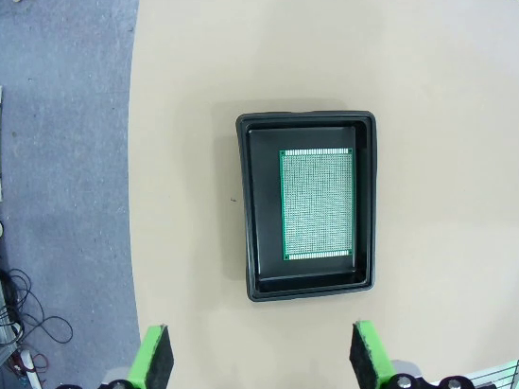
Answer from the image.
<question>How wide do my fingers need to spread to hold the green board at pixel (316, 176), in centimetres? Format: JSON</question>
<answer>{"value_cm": 7.9}</answer>
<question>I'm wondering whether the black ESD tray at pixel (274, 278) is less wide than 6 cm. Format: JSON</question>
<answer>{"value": false}</answer>
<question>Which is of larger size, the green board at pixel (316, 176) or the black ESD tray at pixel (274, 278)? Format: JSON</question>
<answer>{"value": "black ESD tray"}</answer>
